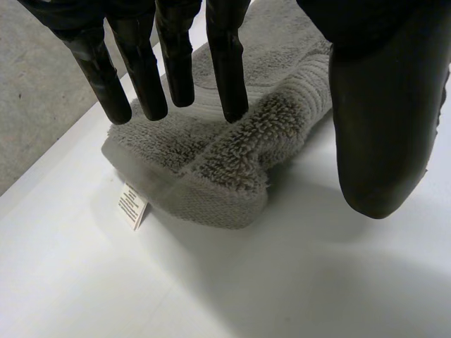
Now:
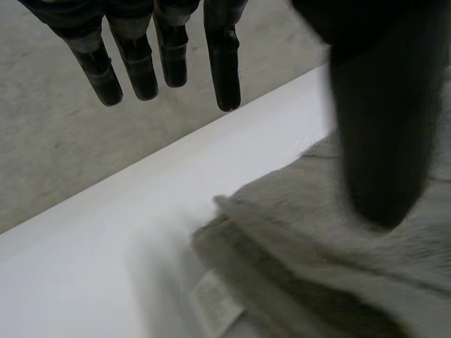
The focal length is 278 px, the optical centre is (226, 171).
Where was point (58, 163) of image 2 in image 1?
[28, 113]
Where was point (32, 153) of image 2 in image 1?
out of view
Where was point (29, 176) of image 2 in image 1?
[4, 132]
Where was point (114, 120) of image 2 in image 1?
[66, 57]
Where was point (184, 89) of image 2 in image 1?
hidden
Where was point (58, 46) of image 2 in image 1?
out of view
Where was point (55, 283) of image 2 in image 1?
[85, 180]
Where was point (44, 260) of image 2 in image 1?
[63, 178]
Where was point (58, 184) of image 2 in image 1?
[36, 134]
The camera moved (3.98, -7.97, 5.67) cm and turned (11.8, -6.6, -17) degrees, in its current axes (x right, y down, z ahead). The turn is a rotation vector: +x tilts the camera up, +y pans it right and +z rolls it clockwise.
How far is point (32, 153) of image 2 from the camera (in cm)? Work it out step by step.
Match in image 1: out of view, so can't triangulate
Estimated depth ≈ 50.9 cm
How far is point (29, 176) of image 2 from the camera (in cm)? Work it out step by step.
Match in image 1: (4, 132)
Lens distortion: small
With the camera's turn undone = (4, 132) rotated by (-11.8, 6.6, 17) degrees = (68, 137)
Disparity in x = 68 − 29 = 39 px
Pixels from centre = 68 − 226 = -158 px
Depth = (focal length × move right − pixels from centre × move ahead) / disparity = (278 × 3.98 − (-158) × 5.67) / 39 = (1106.44 − (-895.86)) / 39 = 2002.3 / 39 = 51.3 cm
